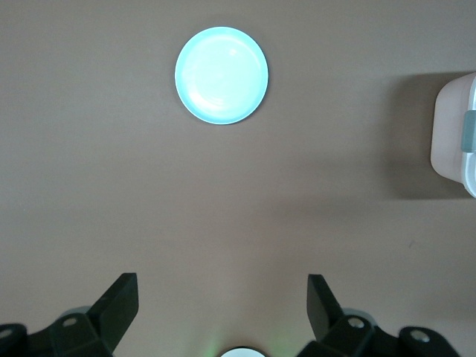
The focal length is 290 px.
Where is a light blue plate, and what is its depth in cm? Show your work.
Position in the image: (222, 74)
Edge pixels: (222, 27), (222, 124)
Size in the image = 124 − 27 = 97 px
True size ≈ 18.6 cm
Depth = focal length × true size ÷ size in the image = 290 × 18.6 ÷ 97 = 55.6 cm
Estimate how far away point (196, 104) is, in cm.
58.8
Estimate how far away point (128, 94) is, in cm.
59.8
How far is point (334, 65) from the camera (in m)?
0.57
